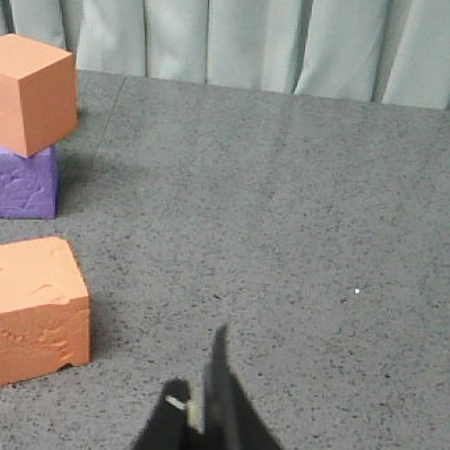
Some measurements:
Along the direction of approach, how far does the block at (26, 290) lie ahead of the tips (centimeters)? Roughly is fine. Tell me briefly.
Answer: About 24 centimetres, forward only.
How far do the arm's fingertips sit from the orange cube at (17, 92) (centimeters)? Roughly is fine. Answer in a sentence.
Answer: It measures 38 centimetres.
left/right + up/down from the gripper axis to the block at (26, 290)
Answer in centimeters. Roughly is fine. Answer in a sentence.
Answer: It's 10 centimetres to the left and 8 centimetres down in the gripper's frame.
